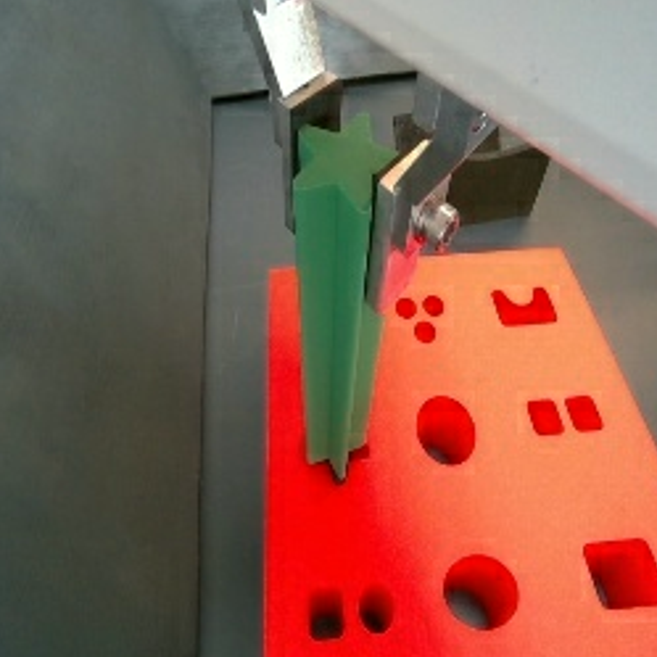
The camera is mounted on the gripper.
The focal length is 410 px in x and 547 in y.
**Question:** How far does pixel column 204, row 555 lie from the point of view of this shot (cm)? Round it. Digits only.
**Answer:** 26

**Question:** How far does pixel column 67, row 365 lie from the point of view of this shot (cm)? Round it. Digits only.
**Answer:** 24

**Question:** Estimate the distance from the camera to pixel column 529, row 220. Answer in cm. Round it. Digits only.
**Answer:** 42

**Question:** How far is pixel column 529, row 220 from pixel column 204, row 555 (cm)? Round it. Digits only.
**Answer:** 37

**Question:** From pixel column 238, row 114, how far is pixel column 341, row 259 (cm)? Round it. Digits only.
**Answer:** 43

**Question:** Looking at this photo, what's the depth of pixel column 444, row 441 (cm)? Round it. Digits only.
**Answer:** 28

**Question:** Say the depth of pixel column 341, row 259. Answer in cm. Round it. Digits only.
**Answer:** 14

